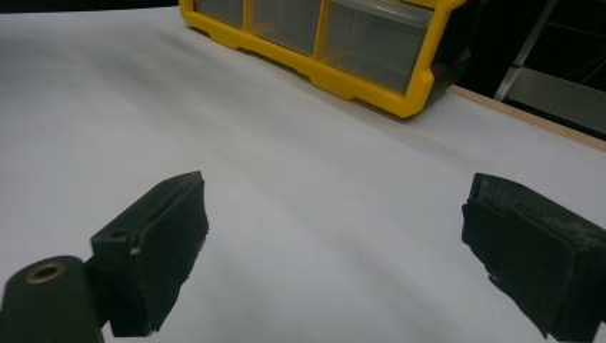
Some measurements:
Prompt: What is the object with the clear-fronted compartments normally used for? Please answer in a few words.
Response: Storing and organising small parts.

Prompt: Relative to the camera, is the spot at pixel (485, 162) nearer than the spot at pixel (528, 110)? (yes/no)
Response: Yes.

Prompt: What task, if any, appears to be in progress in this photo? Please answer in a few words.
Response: None evident; the gripper is open and empty.

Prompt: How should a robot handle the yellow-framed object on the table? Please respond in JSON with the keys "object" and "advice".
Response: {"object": "yellow-framed storage unit", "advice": "Hold it by its rigid frame and keep it level so that the clear compartments do not slide open."}

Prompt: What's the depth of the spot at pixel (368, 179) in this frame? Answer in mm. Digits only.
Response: 242

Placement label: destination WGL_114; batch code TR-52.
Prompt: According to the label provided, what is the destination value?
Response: The destination value is WGL_114.

